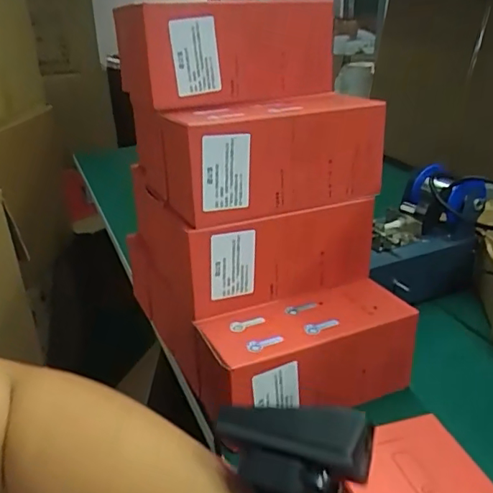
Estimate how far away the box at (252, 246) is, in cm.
57.0
